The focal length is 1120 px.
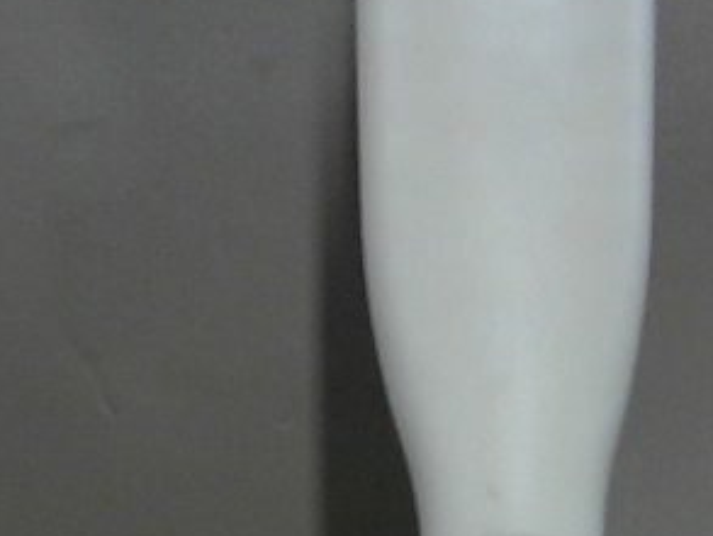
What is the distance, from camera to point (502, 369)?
5.93 inches

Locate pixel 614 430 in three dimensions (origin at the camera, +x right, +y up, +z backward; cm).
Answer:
(3.7, -2.3, -15.7)

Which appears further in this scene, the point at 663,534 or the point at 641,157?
the point at 663,534

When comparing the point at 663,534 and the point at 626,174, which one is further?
the point at 663,534

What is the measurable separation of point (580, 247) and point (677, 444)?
15.3 centimetres

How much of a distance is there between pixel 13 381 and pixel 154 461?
42 millimetres

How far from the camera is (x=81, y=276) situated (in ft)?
0.959

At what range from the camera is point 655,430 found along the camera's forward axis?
288 mm

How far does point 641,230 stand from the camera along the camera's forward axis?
15.8 centimetres

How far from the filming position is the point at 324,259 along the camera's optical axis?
0.289 meters

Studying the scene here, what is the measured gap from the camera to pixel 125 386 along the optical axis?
293mm

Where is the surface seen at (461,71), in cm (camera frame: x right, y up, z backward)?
(1.4, 2.7, -15.3)

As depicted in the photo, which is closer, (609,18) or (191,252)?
(609,18)

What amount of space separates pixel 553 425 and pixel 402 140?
0.044 meters

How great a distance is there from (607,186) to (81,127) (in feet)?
0.568

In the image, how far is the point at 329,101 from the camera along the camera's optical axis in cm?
28.7

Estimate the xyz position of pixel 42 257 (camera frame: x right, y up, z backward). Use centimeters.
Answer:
(-8.0, 0.3, -29.3)

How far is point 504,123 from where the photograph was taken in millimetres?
152

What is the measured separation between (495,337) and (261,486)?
0.156 m

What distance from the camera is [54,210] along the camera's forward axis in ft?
0.958

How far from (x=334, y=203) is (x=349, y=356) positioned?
0.130 ft
